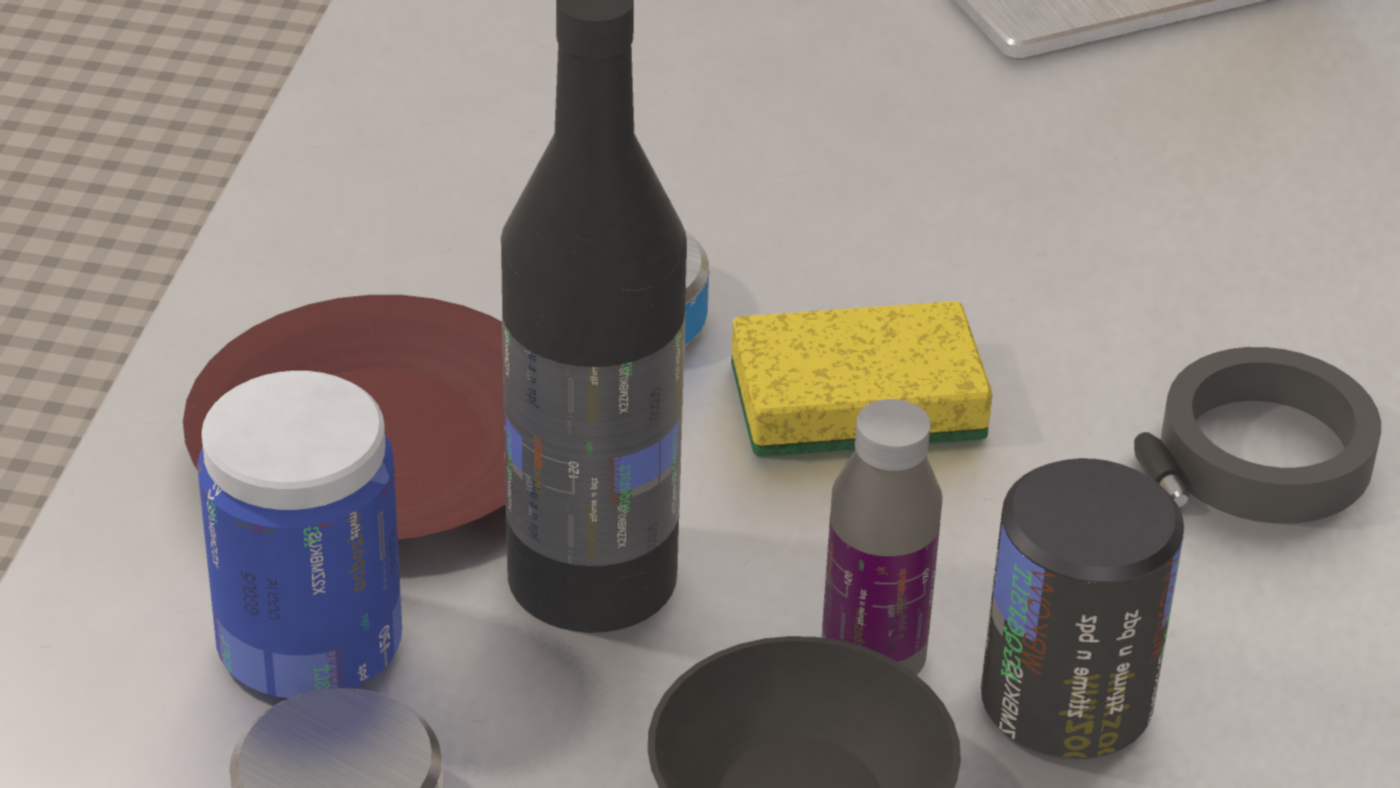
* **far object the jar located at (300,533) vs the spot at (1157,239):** spot at (1157,239)
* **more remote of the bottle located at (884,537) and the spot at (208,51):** spot at (208,51)
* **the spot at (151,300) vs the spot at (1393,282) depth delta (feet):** 4.3
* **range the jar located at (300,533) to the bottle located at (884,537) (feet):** 0.8
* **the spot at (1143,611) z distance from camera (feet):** 4.1
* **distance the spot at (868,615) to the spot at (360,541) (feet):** 0.7
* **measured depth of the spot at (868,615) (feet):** 4.2
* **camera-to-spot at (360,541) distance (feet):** 4.1
